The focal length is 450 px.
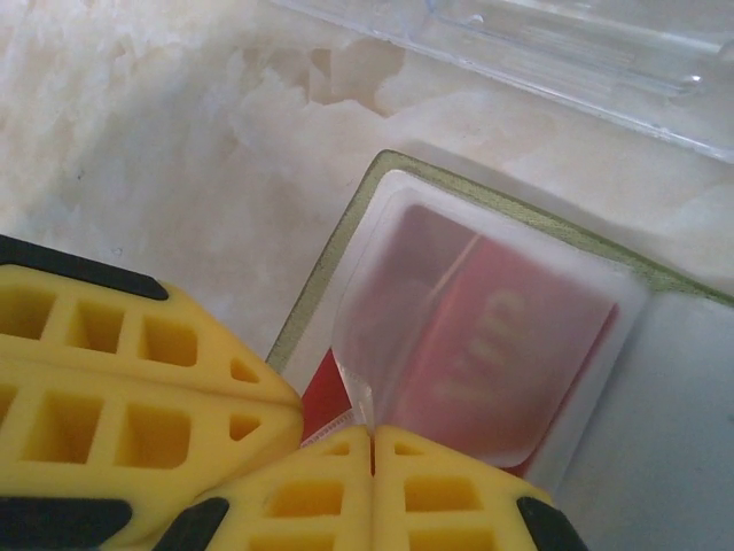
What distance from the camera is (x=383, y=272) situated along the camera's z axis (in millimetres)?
130

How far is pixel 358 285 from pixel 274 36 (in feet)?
0.37

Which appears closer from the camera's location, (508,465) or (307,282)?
(508,465)

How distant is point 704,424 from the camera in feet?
0.29

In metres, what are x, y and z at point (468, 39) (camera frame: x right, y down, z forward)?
(0.031, -0.073, 0.137)

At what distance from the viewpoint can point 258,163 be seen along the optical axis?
0.552 ft

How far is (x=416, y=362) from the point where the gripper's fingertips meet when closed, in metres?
0.03

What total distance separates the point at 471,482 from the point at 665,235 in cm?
7.6

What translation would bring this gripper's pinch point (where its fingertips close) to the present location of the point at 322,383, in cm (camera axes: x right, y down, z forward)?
(-1.4, -0.5, 3.9)

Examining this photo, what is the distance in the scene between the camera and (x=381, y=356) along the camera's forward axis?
0.13 metres

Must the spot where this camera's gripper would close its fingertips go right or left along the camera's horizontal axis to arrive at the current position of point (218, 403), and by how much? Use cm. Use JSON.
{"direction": "left", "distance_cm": 2.7}

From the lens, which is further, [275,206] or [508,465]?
[275,206]

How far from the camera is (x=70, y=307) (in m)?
0.08

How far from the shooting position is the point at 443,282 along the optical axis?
121 mm

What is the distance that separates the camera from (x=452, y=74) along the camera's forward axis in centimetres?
13.7

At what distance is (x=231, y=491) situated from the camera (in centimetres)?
6.5

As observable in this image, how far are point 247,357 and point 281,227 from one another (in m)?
0.08

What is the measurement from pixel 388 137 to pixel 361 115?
14 mm

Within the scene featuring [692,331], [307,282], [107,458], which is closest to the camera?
[107,458]

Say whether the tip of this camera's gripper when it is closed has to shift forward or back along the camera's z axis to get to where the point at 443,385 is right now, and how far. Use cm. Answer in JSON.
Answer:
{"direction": "forward", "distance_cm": 2.1}

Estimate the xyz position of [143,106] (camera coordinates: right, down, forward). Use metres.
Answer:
(-0.105, -0.082, 0.210)

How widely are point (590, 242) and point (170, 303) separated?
0.317 feet

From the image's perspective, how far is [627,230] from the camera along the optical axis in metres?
0.11

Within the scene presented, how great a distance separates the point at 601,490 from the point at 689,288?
48 mm

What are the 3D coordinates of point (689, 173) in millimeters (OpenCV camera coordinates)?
(75, -25, 104)

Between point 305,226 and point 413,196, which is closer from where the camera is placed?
point 413,196

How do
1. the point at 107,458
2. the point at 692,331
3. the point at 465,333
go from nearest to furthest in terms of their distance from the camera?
the point at 107,458 < the point at 692,331 < the point at 465,333
